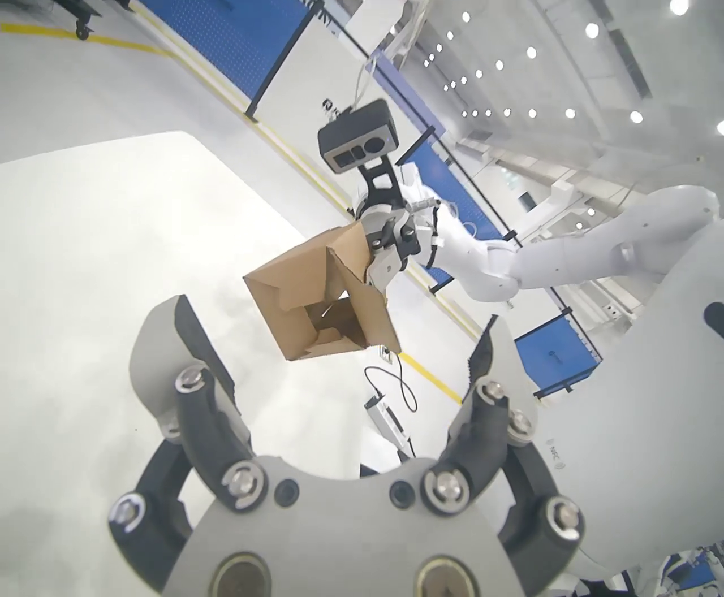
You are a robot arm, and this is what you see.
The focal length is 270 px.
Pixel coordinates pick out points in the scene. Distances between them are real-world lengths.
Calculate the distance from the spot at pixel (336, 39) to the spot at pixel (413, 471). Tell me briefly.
~321.4 centimetres
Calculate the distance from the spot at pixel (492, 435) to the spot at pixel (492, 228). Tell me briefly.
~348.6 centimetres
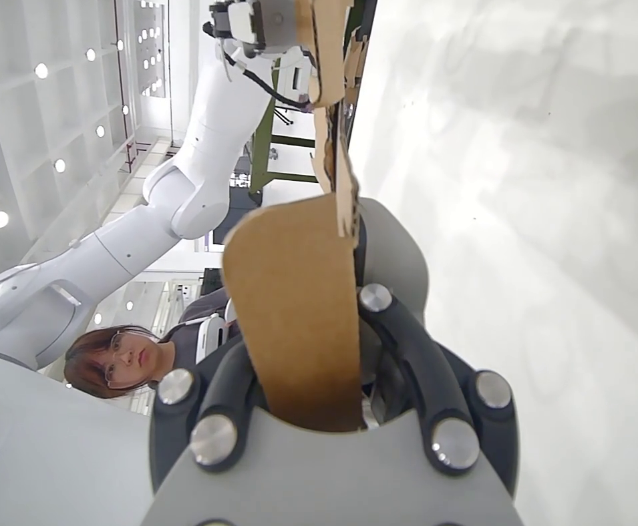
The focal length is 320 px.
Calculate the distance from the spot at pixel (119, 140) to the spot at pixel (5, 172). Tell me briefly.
~275.5 centimetres
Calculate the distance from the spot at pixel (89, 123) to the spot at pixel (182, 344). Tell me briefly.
~657.6 centimetres
